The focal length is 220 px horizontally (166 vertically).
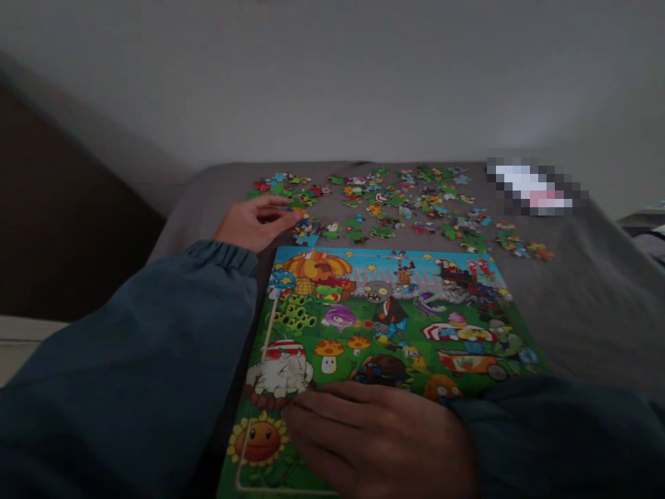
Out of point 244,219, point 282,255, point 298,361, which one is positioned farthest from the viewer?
point 282,255

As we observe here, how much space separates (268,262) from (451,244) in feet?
0.871

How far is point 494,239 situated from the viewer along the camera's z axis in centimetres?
34.2

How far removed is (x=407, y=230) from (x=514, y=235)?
164 mm

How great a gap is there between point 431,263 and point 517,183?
295 millimetres

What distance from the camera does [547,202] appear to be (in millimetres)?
393

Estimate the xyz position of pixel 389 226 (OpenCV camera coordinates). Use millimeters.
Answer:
(87, -46, 345)

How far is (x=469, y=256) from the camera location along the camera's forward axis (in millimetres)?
319

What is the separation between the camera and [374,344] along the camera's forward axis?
0.774 ft

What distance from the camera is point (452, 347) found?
23.9cm

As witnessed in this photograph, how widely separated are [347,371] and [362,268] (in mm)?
151

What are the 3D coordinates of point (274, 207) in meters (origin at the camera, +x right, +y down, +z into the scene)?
(-0.076, -0.072, 0.286)

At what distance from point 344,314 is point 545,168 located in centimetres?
47.6

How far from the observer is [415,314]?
10.28 inches

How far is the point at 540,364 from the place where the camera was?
0.758 ft

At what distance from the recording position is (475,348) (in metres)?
0.239

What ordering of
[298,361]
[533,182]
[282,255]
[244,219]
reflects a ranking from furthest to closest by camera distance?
[533,182], [282,255], [244,219], [298,361]

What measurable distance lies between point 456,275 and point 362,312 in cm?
14.7

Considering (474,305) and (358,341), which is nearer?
(358,341)

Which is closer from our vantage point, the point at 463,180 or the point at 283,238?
the point at 283,238

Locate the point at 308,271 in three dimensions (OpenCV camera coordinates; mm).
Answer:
(-32, 38, 288)

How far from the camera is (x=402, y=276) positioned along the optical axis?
29.2cm

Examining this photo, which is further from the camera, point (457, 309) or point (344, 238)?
point (344, 238)
